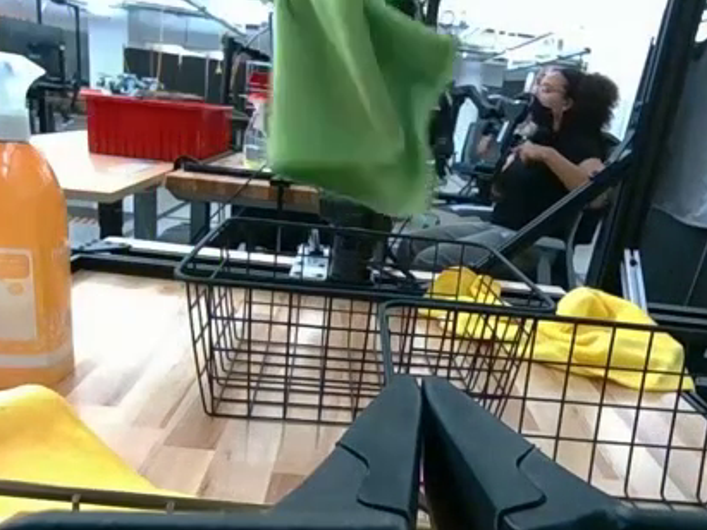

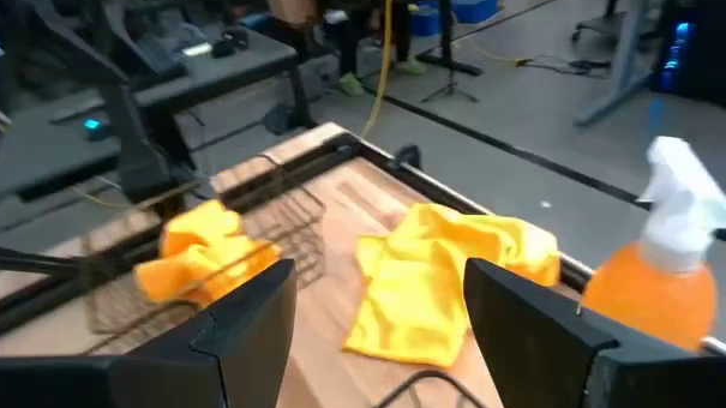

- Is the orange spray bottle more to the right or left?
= right
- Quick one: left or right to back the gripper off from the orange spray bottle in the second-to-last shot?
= right
